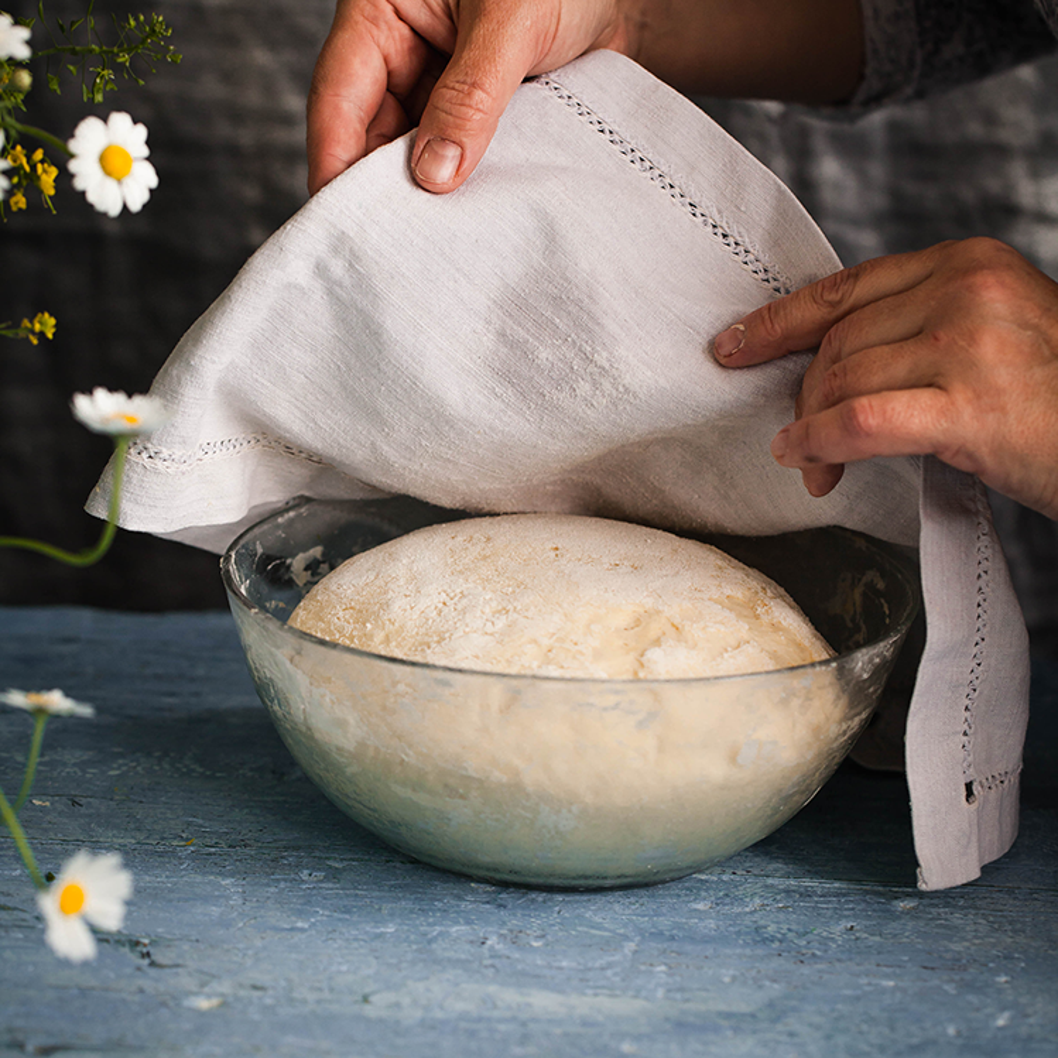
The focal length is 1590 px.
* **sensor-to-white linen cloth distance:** 559 millimeters
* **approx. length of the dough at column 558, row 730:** 200 millimeters
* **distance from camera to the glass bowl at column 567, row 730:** 497 millimeters
